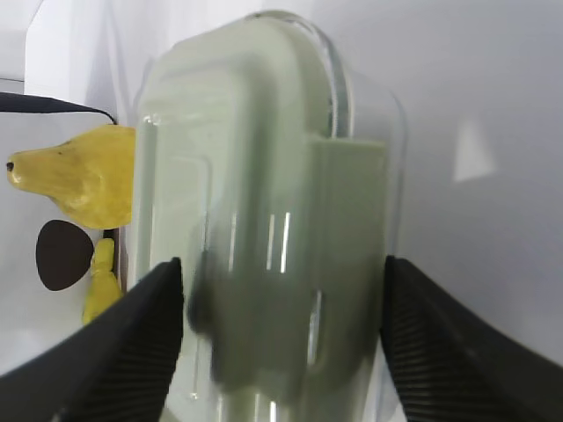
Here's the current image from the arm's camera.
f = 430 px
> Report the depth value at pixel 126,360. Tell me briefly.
The depth is 7.9 centimeters.
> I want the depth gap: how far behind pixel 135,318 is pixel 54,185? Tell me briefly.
My estimate is 16.9 centimeters.
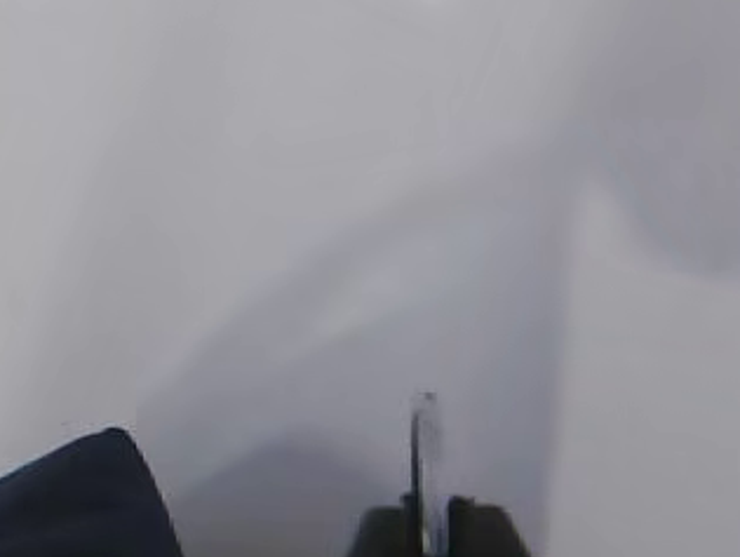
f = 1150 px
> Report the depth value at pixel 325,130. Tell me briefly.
The depth is 26.2 centimeters.
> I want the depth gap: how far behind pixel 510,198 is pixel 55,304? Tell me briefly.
My estimate is 4.5 centimeters.
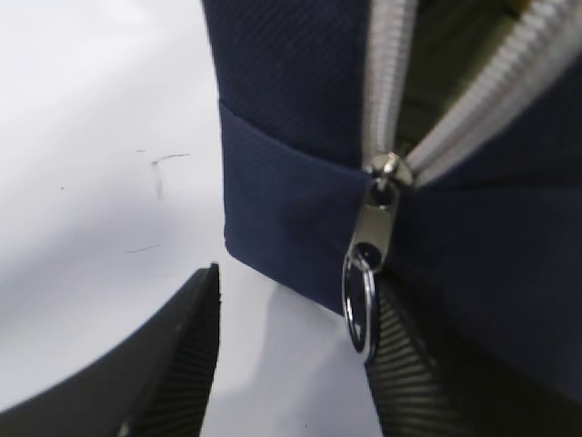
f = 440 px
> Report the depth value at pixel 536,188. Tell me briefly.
The depth is 7.9 centimeters.
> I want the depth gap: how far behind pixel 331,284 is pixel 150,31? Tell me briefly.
My estimate is 21.6 centimeters.
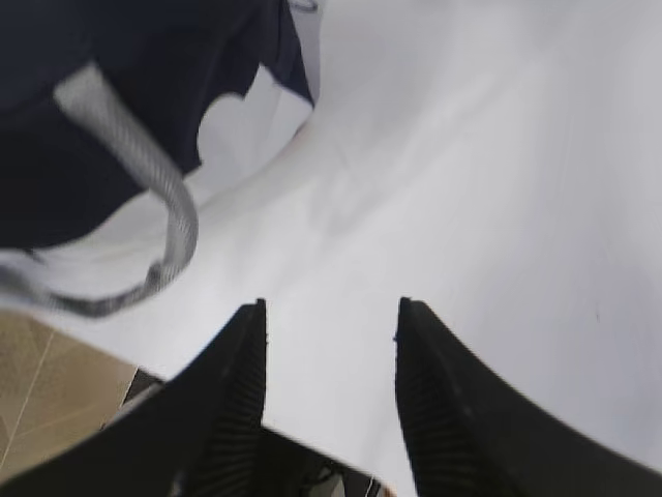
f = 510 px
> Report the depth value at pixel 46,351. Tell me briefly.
The depth is 114.4 centimeters.
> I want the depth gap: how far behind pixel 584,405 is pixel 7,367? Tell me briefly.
My estimate is 80.7 centimeters.
